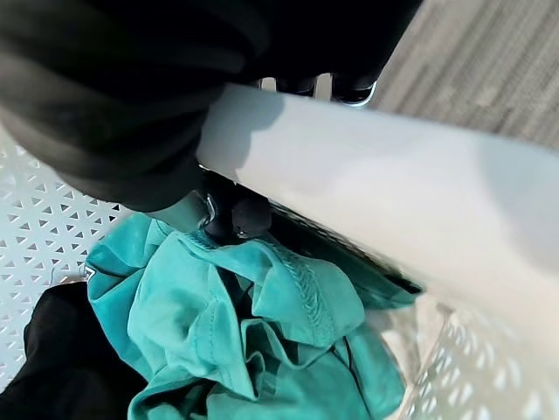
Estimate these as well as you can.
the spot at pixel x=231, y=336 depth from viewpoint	4.7 inches.
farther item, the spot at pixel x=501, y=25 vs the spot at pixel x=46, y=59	The spot at pixel x=501, y=25.
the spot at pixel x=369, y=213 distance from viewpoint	2.4 inches.
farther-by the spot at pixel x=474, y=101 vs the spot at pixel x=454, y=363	21.5 inches.
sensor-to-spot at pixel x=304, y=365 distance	5.0 inches.
